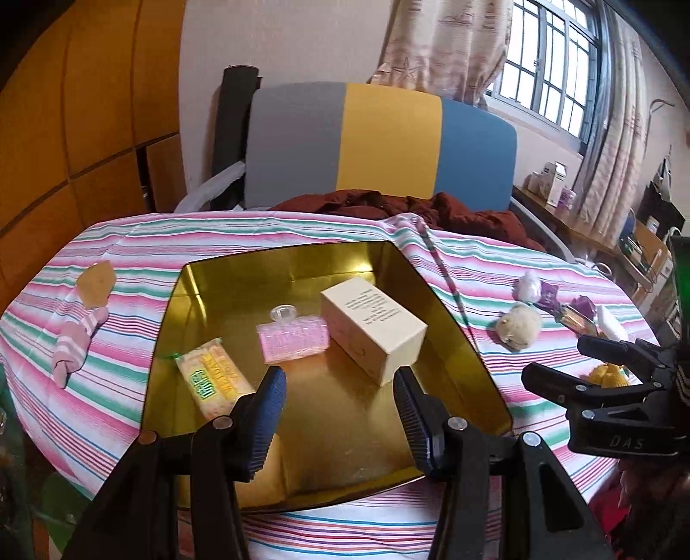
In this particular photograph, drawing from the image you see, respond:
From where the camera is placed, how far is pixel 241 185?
3.267 ft

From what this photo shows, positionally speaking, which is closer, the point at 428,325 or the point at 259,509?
the point at 259,509

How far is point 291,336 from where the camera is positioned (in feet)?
0.78

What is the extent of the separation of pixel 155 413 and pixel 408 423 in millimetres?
189

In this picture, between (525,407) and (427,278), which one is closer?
(525,407)

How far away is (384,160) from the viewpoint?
88.1 centimetres

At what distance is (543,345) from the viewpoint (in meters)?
0.30

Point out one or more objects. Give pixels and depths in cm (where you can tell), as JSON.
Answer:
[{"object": "pink striped sock", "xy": [73, 340]}, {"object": "yellow cracker packet", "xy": [214, 379], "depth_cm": 20.4}, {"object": "tan sponge", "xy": [96, 284]}, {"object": "maroon garment", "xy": [410, 206], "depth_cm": 87.7}, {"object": "pink hair roller", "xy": [291, 340], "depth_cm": 23.5}, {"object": "cream box", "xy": [371, 328], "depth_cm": 22.2}]

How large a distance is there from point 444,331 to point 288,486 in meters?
0.20

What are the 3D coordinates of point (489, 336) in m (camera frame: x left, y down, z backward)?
(-0.192, 0.045, -0.298)

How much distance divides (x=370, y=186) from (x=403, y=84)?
0.55 metres

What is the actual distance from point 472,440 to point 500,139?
3.992ft

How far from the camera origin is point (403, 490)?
0.541 ft

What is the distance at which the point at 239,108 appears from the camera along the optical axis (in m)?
0.85

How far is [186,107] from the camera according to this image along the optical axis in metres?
0.93

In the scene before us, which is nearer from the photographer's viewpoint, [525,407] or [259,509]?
[259,509]

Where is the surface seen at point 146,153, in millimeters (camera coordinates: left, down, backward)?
(838, -647, -792)

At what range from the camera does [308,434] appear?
0.658ft
